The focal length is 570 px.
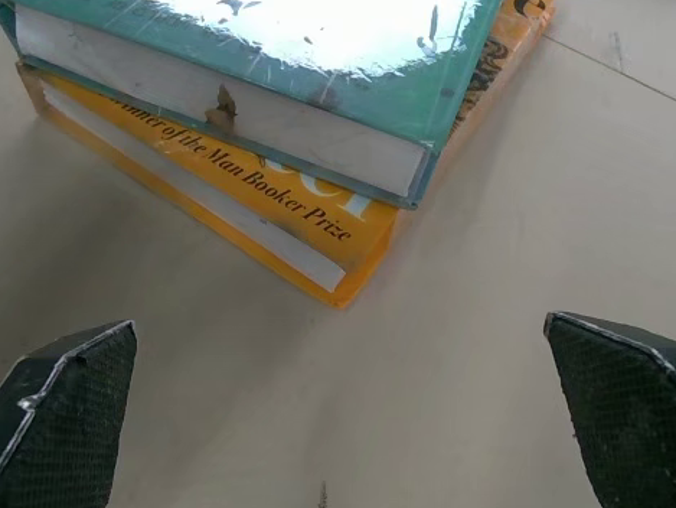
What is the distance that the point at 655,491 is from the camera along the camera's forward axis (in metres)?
0.073

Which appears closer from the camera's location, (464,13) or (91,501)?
(91,501)

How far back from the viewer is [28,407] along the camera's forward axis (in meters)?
0.063

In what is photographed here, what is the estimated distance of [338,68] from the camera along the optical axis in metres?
0.188

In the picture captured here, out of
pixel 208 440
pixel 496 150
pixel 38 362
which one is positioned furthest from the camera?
pixel 496 150

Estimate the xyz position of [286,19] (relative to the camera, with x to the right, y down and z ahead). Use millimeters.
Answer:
(-18, -82, 200)

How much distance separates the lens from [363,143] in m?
0.182

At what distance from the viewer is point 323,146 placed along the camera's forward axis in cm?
18.8

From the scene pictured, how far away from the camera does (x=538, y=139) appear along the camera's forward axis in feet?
0.836

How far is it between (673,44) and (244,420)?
0.948 ft

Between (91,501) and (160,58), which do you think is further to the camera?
(160,58)

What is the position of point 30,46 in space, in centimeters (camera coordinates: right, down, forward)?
(-11.2, -7.6, 20.0)

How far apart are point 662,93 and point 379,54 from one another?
0.552 feet

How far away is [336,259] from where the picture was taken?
19.0 centimetres

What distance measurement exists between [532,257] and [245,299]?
11.1cm

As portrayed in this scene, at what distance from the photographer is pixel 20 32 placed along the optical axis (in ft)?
0.642

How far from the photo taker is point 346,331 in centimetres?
19.6

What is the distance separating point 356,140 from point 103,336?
11.6 centimetres

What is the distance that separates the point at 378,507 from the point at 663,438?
0.111 metres

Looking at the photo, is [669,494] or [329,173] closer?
[669,494]

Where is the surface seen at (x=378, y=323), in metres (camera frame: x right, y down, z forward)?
(0.014, 0.024, 0.200)

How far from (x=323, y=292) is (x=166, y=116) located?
3.36 inches

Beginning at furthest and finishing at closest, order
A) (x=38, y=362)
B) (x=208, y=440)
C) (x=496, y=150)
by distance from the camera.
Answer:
(x=496, y=150) > (x=208, y=440) > (x=38, y=362)
